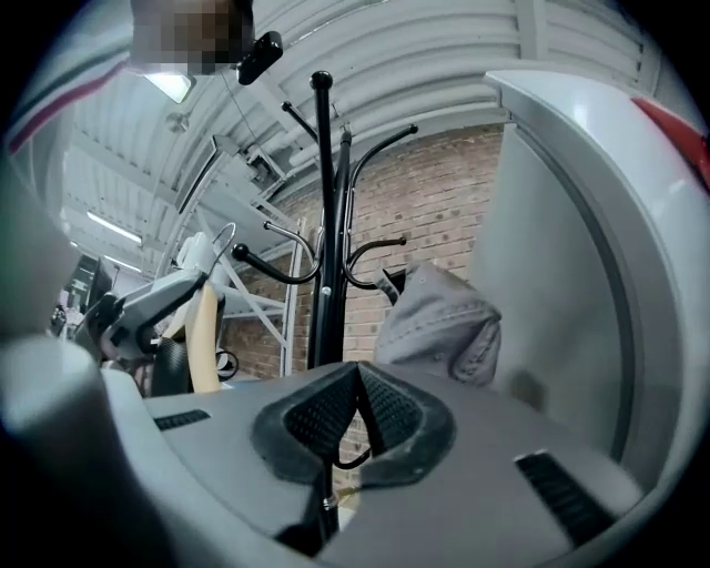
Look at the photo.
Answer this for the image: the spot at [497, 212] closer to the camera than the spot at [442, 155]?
yes
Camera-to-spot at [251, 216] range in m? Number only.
0.776
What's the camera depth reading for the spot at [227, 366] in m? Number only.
0.854
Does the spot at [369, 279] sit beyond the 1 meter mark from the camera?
no
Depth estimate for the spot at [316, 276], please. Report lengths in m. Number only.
0.248
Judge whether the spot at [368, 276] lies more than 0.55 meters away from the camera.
yes
